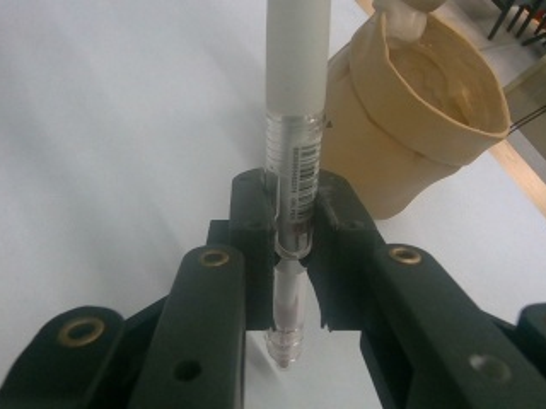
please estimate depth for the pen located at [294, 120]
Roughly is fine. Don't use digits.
eight centimetres
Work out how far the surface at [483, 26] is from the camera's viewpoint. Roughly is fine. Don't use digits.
two hundred forty-two centimetres
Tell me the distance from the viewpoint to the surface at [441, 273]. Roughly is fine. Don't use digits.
seven centimetres
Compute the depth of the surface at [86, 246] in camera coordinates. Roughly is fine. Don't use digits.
thirteen centimetres
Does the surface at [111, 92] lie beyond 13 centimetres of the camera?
yes
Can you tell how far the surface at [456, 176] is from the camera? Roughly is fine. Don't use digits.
twenty-seven centimetres
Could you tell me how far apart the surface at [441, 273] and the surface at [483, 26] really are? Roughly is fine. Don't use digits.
two hundred ninety-four centimetres
